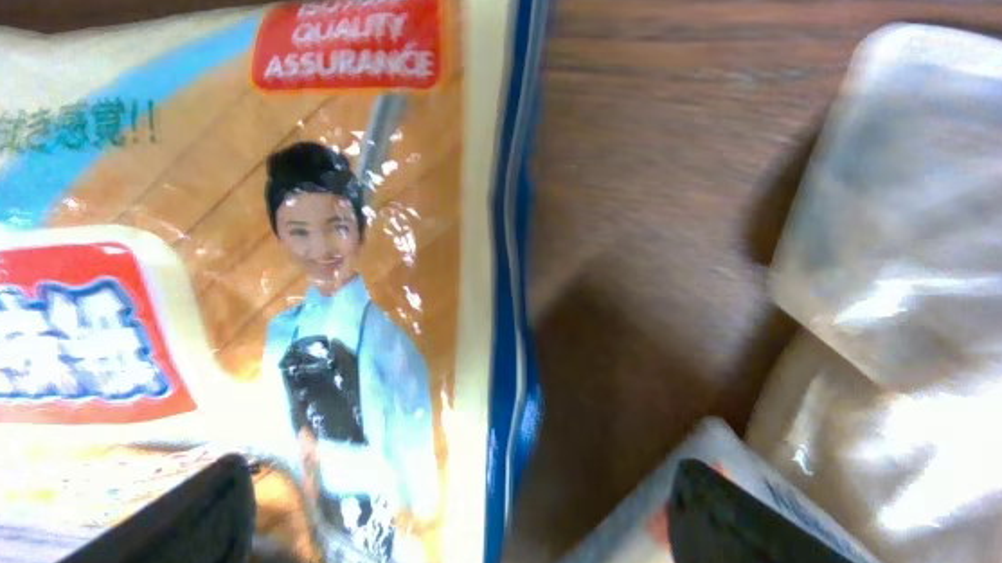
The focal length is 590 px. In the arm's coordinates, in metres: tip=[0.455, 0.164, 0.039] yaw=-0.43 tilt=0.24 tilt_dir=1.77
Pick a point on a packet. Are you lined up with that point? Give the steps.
Packet: at (209, 191)
Where the gripper would land: (468, 446)
Gap right in the image ≈ -0.049 m
Gap up in the image ≈ 0.046 m
Image right, in the arm's axes = (cos(yaw), sin(yaw)) = (cos(-0.43), sin(-0.43)) = (0.909, -0.417)
Image up, in the arm's axes = (-sin(yaw), cos(yaw)) = (0.417, 0.909)
Move = gap right * image right + gap up * image up = -0.049 * (0.909, -0.417) + 0.046 * (0.417, 0.909) = (-0.025, 0.062) m
Target = tip + move = (0.455, 0.164) + (-0.025, 0.062) = (0.430, 0.226) m
Length of the move = sqrt((-0.025)^2 + 0.062^2) = 0.067 m
Lined up (within 0.02 m)? 0.067 >= 0.02, so no
